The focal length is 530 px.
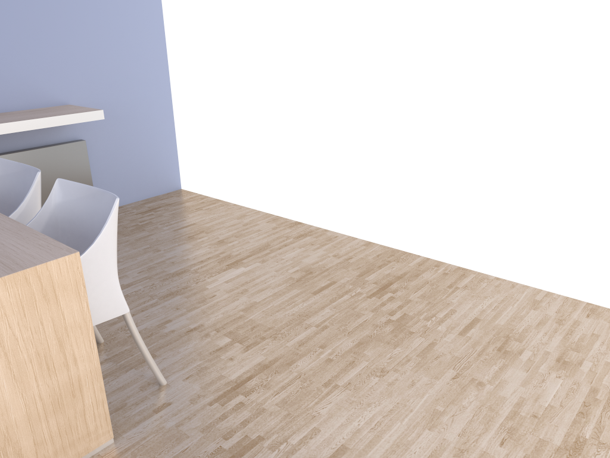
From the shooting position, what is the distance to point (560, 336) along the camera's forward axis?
2.39 metres

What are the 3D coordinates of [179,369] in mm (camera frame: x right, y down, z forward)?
(-528, 588, 2215)

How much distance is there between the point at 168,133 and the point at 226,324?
245 centimetres

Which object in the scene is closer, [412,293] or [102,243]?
[102,243]

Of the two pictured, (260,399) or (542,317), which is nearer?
(260,399)

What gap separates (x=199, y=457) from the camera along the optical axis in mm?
1759

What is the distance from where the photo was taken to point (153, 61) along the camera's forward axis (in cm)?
423

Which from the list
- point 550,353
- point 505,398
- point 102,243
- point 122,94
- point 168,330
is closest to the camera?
point 102,243

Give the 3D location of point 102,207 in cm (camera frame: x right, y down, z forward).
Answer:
(-76, -8, 199)

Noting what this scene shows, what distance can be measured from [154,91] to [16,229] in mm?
2786

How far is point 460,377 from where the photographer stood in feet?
6.98

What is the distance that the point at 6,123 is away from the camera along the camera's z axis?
308cm

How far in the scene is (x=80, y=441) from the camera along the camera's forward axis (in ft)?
5.66

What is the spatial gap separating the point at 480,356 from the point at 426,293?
587mm

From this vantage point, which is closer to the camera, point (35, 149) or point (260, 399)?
point (260, 399)

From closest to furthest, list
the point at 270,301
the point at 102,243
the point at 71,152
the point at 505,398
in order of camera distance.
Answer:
the point at 102,243 < the point at 505,398 < the point at 270,301 < the point at 71,152

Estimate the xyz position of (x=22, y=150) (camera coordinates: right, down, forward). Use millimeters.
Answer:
(-1903, -528, 3563)

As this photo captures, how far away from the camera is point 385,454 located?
1754 mm

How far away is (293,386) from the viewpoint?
6.87 feet

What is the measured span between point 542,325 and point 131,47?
345 centimetres

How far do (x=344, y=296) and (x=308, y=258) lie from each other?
533 mm

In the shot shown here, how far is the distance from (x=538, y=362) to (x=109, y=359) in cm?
182

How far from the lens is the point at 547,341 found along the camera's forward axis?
7.74ft
